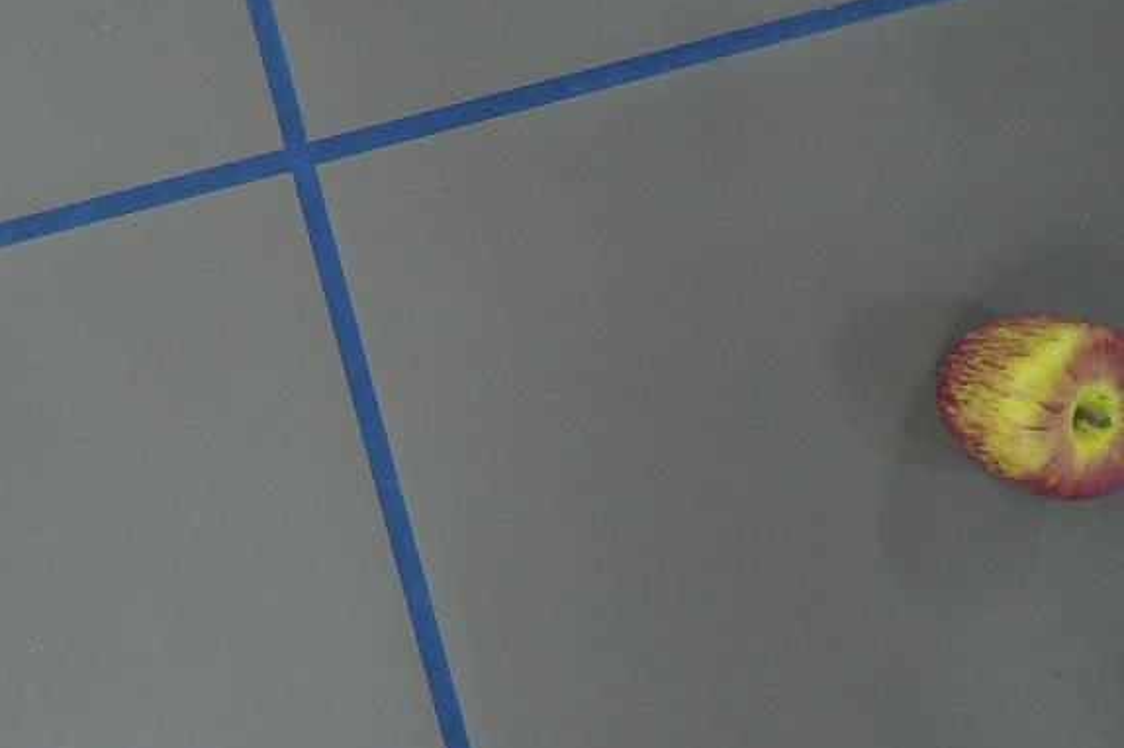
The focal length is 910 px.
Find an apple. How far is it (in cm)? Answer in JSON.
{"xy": [1030, 386], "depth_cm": 32.8}
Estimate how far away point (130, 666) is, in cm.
37.1
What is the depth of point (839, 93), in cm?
39.0
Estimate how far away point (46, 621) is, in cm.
37.0
